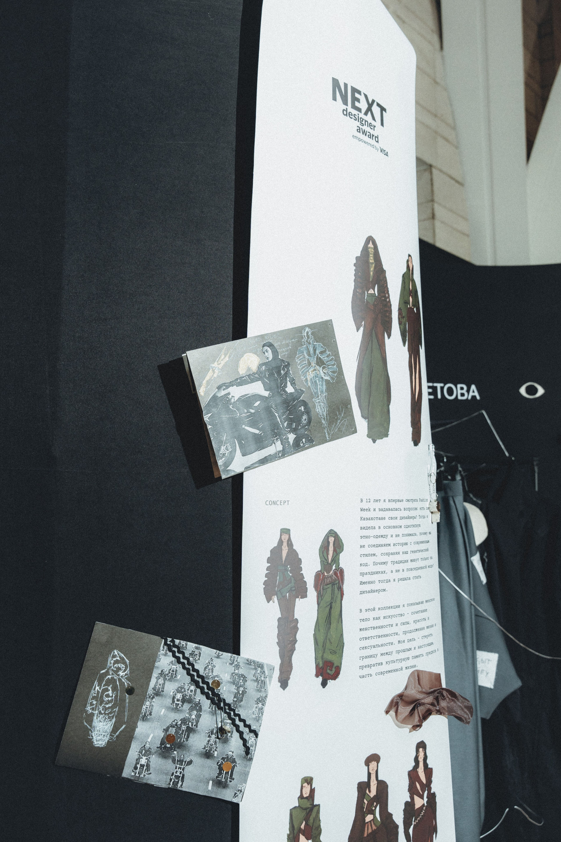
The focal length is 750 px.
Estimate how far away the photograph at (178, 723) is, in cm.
116.1
